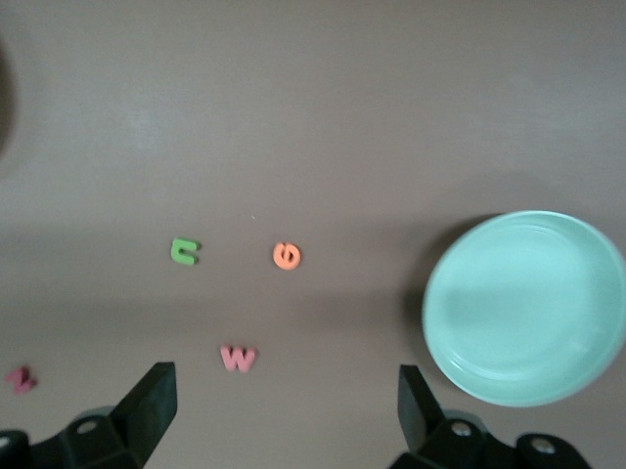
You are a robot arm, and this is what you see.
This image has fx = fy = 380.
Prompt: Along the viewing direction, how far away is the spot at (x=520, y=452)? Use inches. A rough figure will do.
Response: 4 in.

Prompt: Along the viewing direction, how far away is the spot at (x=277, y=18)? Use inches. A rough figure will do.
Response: 13 in.

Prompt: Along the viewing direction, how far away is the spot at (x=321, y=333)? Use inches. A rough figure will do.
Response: 16 in.

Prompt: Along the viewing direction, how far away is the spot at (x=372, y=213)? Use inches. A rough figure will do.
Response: 15 in.

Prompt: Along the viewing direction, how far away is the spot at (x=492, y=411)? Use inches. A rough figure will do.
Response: 16 in.

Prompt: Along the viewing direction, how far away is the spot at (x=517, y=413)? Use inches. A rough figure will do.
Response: 16 in.

